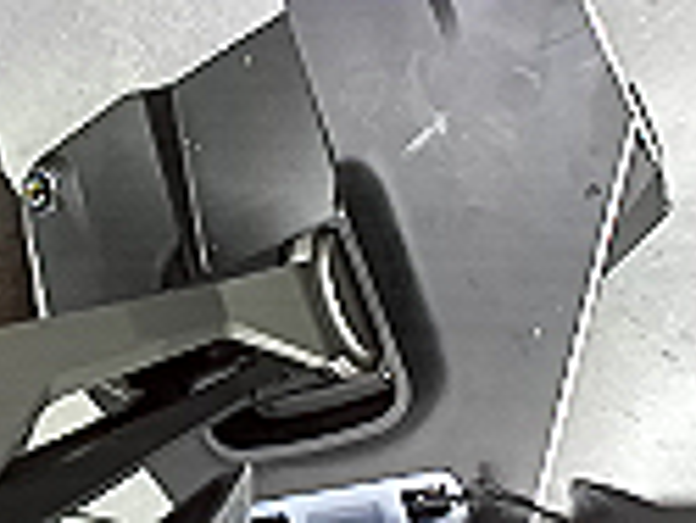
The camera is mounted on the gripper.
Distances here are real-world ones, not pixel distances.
Judging from the image, how far is the point at (676, 436) from the point at (542, 453)? Use a full sentence. As the crow flies, the point at (676, 436) to the point at (542, 453) is 37.7 centimetres.
I want to know how far the point at (453, 453) is from the camera. Use a full sentence. The camera's distance to the point at (453, 453) comes out to 39.0 centimetres.
Relative to the point at (64, 386), how far back does the point at (676, 436) sit? Use a full sentence. Relative to the camera, the point at (676, 436) is deeper than the point at (64, 386) by 43.5 centimetres.
distance camera the point at (64, 342)
Use a full sentence. The camera is separated from the point at (64, 342) by 19.3 centimetres.
Not the pixel distance, the real one: how far is the point at (381, 153) from the point at (453, 453)? Use a full sentence. The straight-line distance between the point at (381, 153) and the point at (453, 453) is 25.0 centimetres.
camera to the point at (353, 191) distance pls
Use a full sentence. The point at (353, 191) sits 42.9 centimetres from the camera.
